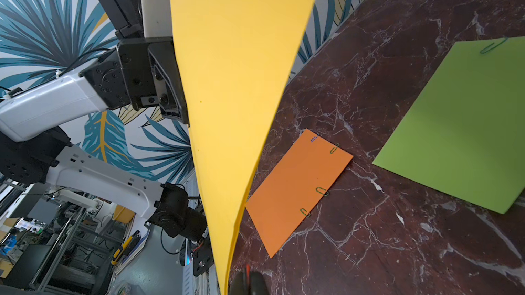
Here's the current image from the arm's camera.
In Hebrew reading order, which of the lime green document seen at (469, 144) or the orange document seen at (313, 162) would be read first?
the lime green document
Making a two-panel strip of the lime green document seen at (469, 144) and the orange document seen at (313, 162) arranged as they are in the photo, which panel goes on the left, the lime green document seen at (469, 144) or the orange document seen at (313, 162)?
the orange document
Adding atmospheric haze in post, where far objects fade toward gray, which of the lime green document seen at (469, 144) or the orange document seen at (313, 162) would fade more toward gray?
the orange document
